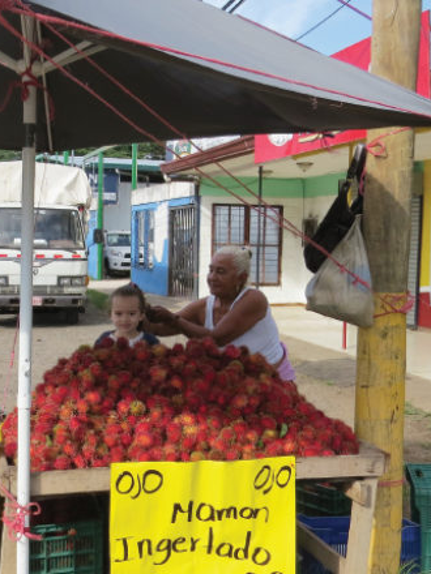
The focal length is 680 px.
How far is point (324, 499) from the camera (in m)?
3.410
